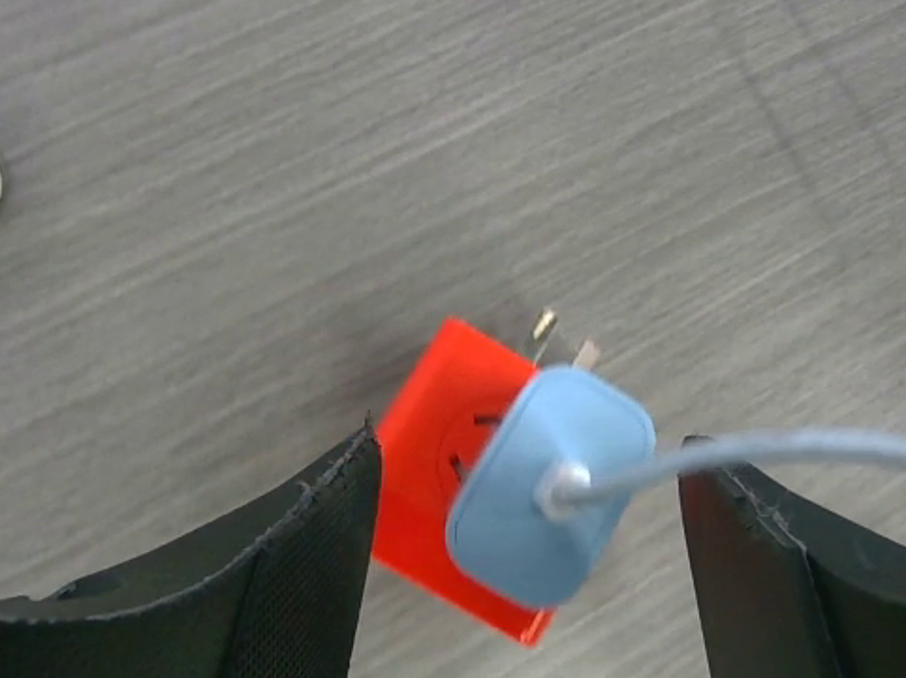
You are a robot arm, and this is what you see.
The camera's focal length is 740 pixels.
Does the orange cube socket lie left or right of the jaws?
=> It's left for the orange cube socket.
Q: lateral offset of the light blue plug from the end effector's fingertips.
=> About 0.7cm to the right.
How far does the hand have to reach forward to get level with the orange cube socket?
=> 2.8cm in the pointing direction.
